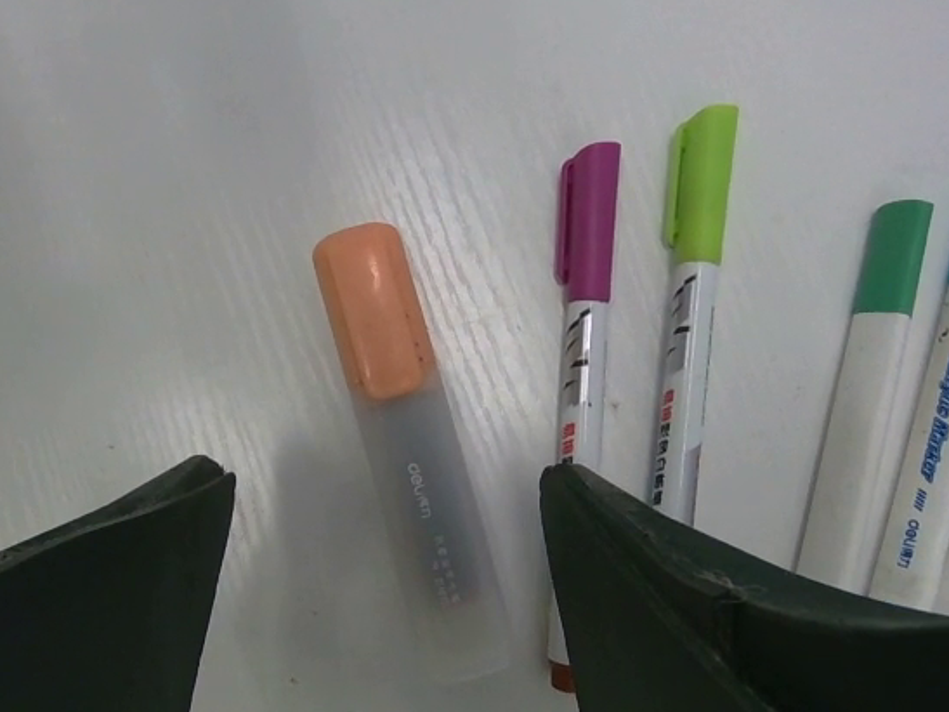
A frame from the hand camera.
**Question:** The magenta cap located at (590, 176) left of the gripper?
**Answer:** no

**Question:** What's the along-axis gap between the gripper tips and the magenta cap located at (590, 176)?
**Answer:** The magenta cap located at (590, 176) lies ahead of the gripper tips, along the gripper axis, by 0.072 m.

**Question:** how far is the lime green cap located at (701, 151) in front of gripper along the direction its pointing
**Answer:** Measured along the approach axis, the fingertips are short of the lime green cap located at (701, 151) by 0.077 m.

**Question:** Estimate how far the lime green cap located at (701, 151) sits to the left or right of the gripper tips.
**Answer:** For the fingers to line up with the lime green cap located at (701, 151), the hand should shift 0.081 m to the right.

